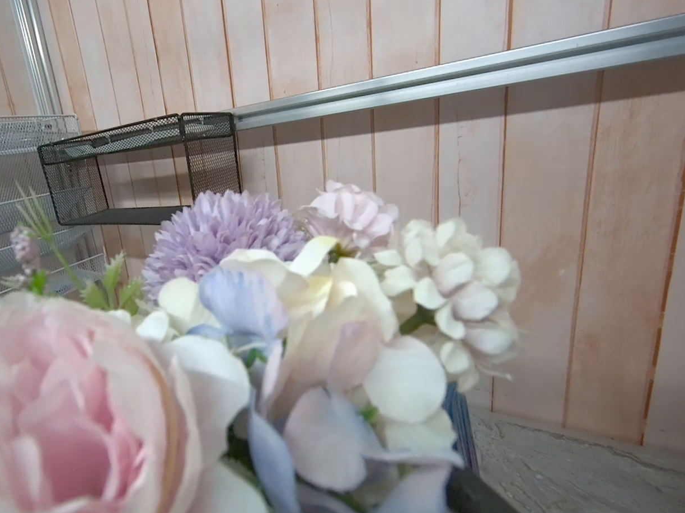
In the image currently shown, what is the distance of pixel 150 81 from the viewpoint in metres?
0.586

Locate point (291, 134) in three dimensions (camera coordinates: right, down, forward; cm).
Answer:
(-7.8, -16.7, 54.5)

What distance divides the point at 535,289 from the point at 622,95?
0.196 m

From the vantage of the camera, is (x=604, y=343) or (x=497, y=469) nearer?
(x=497, y=469)

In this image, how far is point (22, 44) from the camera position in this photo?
59.4cm

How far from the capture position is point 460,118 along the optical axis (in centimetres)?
48.3

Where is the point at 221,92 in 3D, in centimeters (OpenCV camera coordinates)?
(-19.0, -24.2, 55.9)

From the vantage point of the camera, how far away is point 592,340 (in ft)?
1.661

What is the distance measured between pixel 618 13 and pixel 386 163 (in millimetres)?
232

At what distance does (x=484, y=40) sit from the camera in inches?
17.97

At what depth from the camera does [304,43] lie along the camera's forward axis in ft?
1.661

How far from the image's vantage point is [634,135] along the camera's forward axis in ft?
1.467

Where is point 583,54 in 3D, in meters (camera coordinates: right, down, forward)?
(0.202, -0.167, 0.402)

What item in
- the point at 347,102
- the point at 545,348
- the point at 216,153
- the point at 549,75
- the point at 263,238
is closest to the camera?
the point at 263,238

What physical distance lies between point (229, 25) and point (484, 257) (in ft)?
1.782

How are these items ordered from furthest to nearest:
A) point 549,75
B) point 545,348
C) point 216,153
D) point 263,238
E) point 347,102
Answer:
point 216,153
point 545,348
point 347,102
point 549,75
point 263,238

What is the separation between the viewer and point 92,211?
24.81 inches

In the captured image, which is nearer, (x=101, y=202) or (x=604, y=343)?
(x=604, y=343)

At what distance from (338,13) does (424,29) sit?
0.351ft

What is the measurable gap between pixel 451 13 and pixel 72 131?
67.6 centimetres

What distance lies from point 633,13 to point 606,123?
88 millimetres

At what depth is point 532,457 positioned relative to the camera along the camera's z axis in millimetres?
464

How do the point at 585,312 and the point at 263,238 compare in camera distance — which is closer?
the point at 263,238
